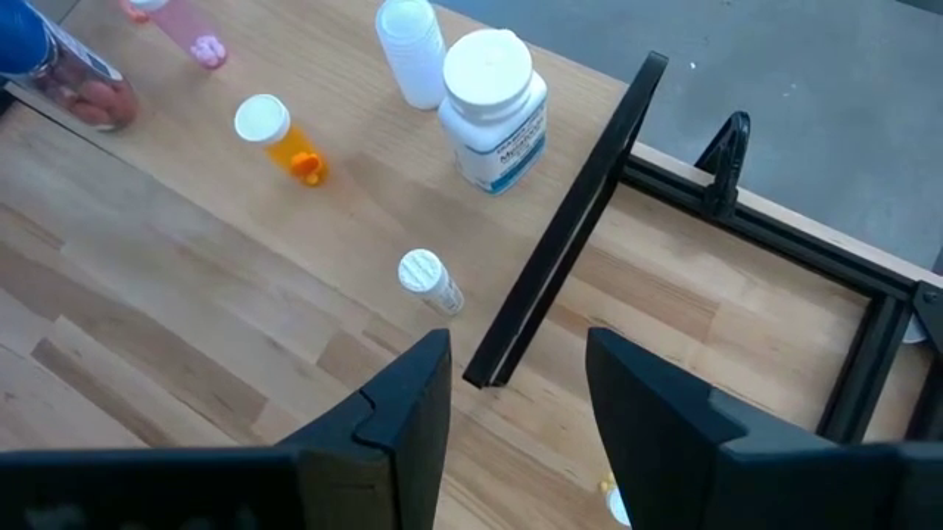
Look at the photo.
To place the white lid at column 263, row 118 at the white-capped vial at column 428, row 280, the robot would have to move it horizontally to the right in the image.
Sliding the white lid over to the white-capped vial would move it in the image in this vertical direction: down.
